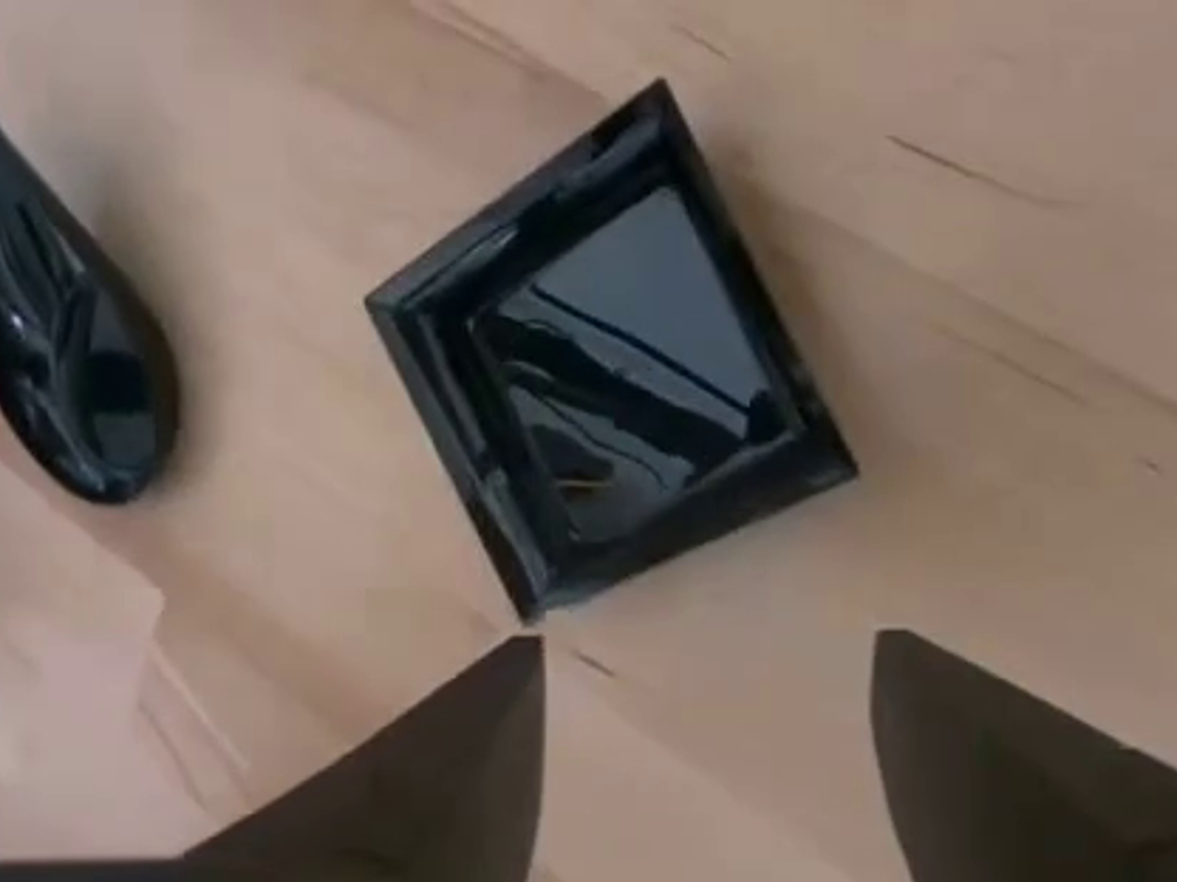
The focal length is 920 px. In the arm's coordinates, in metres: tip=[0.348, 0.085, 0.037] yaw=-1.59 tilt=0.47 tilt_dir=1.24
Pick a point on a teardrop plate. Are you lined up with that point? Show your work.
Teardrop plate: pixel (38, 292)
Where the gripper would land: (820, 568)
Error right in the picture ≈ -0.158 m
Error up in the picture ≈ 0.045 m
Picture right, in the arm's axes = (cos(yaw), sin(yaw)) = (cos(-1.59), sin(-1.59)) = (-0.019, -1.000)
Picture up, in the arm's axes = (-sin(yaw), cos(yaw)) = (1.000, -0.019)
Move = error right × picture right + error up × picture up = -0.158 × (-0.019, -1.000) + 0.045 × (1.000, -0.019) = (0.048, 0.157) m
Goal = tip + move = (0.348, 0.085) + (0.048, 0.157) = (0.396, 0.242) m
Length of the move = √(0.048² + 0.157²) = 0.164 m
Lined up (within 0.02 m)? 0.164 ≥ 0.02, so no
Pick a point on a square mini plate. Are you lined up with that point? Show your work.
Square mini plate: pixel (615, 349)
Where the gripper would land: (820, 568)
Error right in the picture ≈ -0.034 m
Error up in the picture ≈ 0.035 m
Picture right, in the arm's axes = (cos(yaw), sin(yaw)) = (cos(-1.59), sin(-1.59)) = (-0.019, -1.000)
Picture up, in the arm's axes = (-sin(yaw), cos(yaw)) = (1.000, -0.019)
Move = error right × picture right + error up × picture up = -0.034 × (-0.019, -1.000) + 0.035 × (1.000, -0.019) = (0.036, 0.033) m
Goal = tip + move = (0.348, 0.085) + (0.036, 0.033) = (0.384, 0.118) m
Length of the move = √(0.036² + 0.033²) = 0.049 m
Lined up (within 0.02 m)? 0.049 ≥ 0.02, so no
